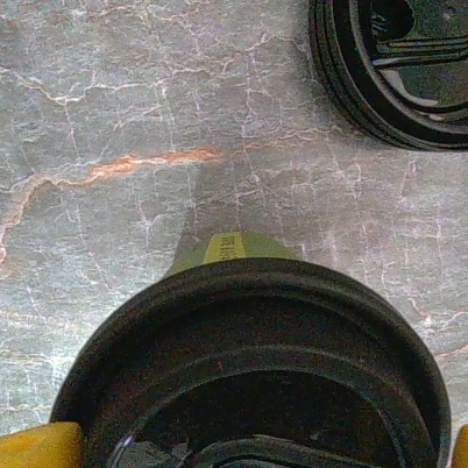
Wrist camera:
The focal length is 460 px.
Which answer, right or left, is the mistaken side of the gripper where the loose black lid sits in the camera view?
left
Zoomed in at the bottom of this image and scrolling up, which of the loose black lid or the takeout coffee comes into view first?
the takeout coffee
Hit the loose black lid from its right side, as seen in the image: would it move toward the picture's middle?
yes
Which of the takeout coffee or the loose black lid could a straight wire from the camera reach using the shorter length?
the takeout coffee
